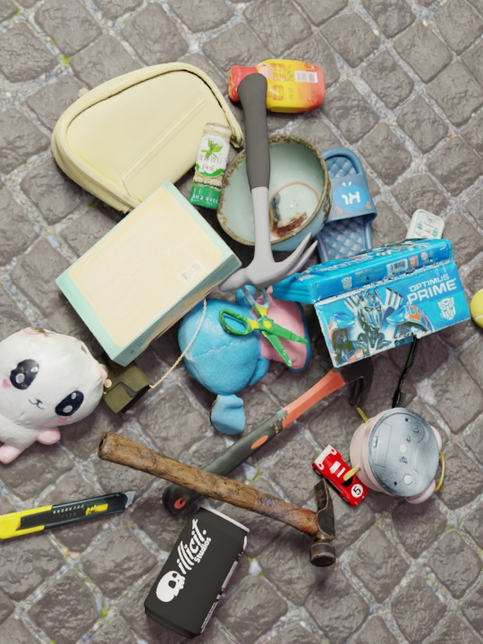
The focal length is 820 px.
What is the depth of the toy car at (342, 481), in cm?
111.5
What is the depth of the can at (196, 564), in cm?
101.6
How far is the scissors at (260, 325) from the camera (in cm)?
103.6
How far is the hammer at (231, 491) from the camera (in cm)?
100.8
